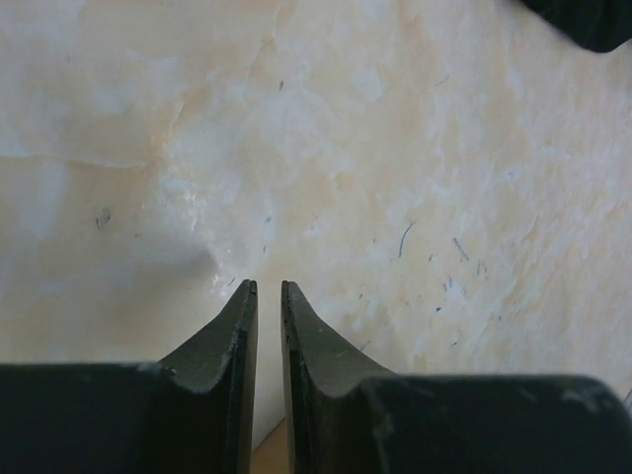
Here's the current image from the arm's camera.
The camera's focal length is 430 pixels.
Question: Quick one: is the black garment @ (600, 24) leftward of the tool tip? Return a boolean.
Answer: false

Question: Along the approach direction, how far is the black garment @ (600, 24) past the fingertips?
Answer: around 218 mm

